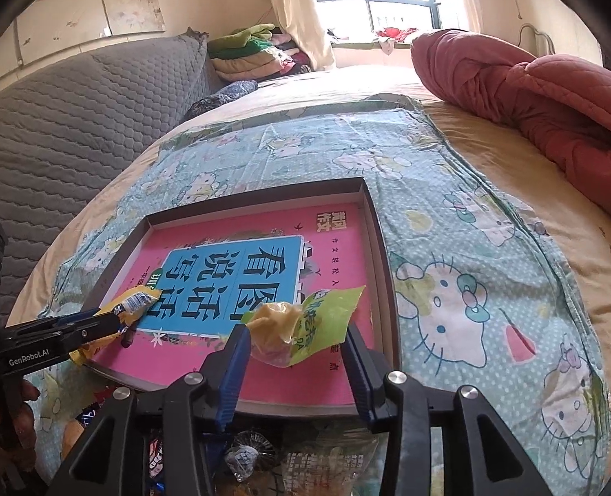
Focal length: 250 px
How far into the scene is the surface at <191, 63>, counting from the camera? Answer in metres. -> Approximately 1.08m.
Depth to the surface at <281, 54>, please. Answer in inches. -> Approximately 56in.
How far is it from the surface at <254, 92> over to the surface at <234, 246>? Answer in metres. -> Approximately 1.19m.
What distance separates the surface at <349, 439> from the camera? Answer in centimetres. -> Approximately 10cm.
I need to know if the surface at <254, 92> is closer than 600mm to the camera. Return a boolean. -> False
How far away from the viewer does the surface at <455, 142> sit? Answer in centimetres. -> Approximately 37cm.
